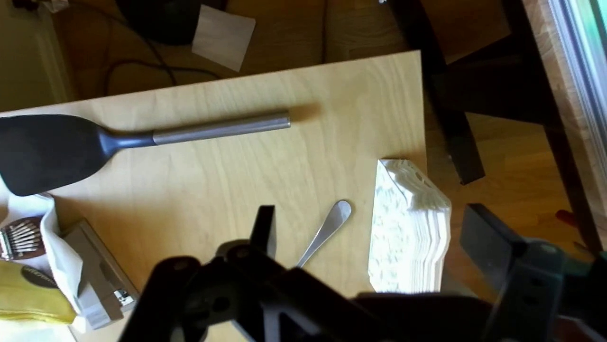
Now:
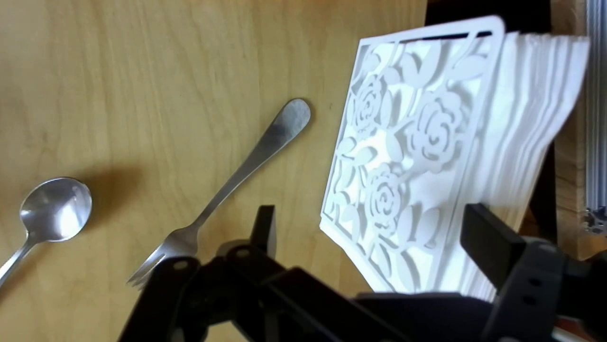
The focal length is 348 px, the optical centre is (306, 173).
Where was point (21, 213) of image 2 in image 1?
hidden
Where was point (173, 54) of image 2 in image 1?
[266, 186]
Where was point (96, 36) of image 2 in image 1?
[227, 183]
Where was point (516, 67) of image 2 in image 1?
[416, 225]
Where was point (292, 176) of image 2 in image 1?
[345, 247]
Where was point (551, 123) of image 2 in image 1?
[439, 253]
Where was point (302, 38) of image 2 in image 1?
[339, 164]
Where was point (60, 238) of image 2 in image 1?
hidden
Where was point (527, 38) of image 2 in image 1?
[420, 210]
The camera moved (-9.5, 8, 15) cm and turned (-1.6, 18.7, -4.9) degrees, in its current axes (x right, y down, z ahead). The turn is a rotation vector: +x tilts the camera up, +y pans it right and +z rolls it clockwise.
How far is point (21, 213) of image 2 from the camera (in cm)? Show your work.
In image 1: hidden, so can't triangulate
Depth by eye ~ 24.5 cm
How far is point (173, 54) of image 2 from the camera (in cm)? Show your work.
In image 1: (266, 186)
Lens distortion: small
Corrected for the turn = (266, 186) rotated by (1.6, -18.7, 4.9) degrees = (141, 168)
Disparity in y = 168 - 54 = 114 px
Pixels from centre = 168 - 173 = -5 px
Depth = (focal length * move down - pixels from centre * move ahead) / disparity = (348 * 8 - (-5) * 15) / 114 = (2784 - (-75)) / 114 = 2859 / 114 = 25.1 cm
